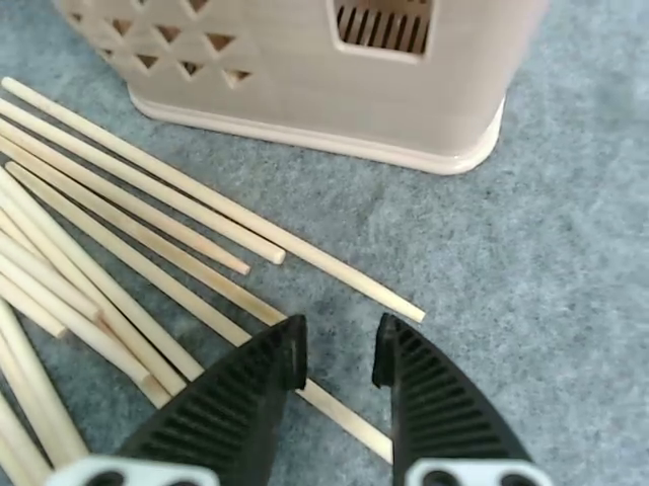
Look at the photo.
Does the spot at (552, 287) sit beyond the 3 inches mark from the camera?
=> Yes.
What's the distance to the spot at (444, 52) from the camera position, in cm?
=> 11 centimeters.
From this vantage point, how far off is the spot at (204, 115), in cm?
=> 17 centimeters.
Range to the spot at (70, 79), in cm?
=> 19 centimeters.
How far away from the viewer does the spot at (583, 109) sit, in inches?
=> 7 inches.
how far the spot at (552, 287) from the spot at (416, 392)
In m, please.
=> 0.07 meters.
